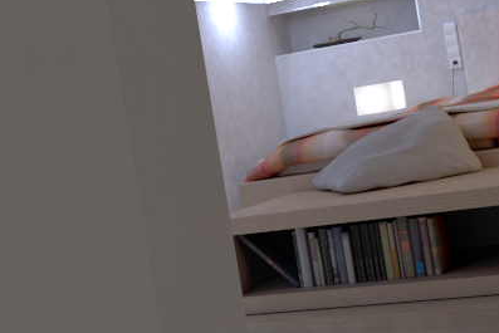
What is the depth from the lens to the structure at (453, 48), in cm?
690.9
